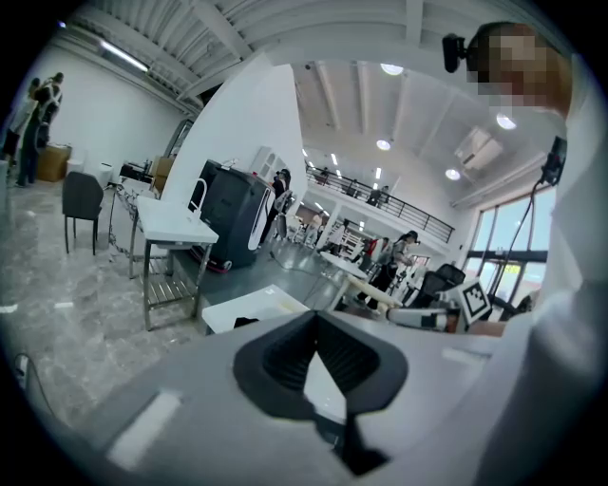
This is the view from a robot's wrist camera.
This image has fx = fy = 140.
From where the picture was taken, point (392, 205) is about 576.1 centimeters away.
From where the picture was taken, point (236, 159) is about 133.9 centimeters away.
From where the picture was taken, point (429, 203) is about 517.5 centimeters away.
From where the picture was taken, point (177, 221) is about 78.0 centimeters away.
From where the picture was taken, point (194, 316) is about 100.0 centimeters away.
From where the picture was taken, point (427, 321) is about 18.1 centimeters away.
